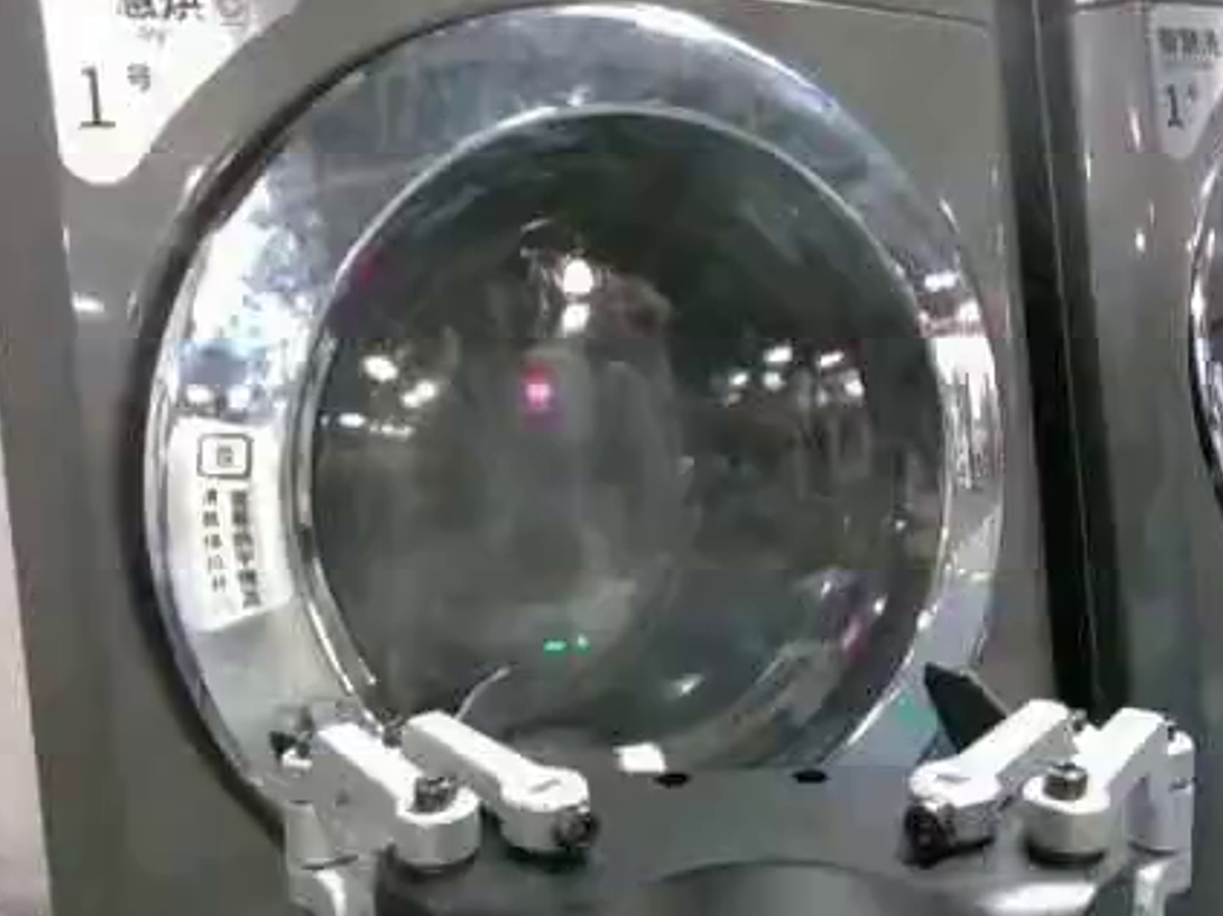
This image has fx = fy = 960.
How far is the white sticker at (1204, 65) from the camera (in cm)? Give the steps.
Actual size ≈ 10.0 cm
Edges: (1204, 7), (1204, 128)
Apparent size = 128 - 7 = 121 px
Distance from the camera = focal length * actual size / apparent size = 960 * 10.0 / 121 = 79.3 cm
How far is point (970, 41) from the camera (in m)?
0.716
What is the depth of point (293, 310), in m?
0.506
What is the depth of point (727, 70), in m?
0.592
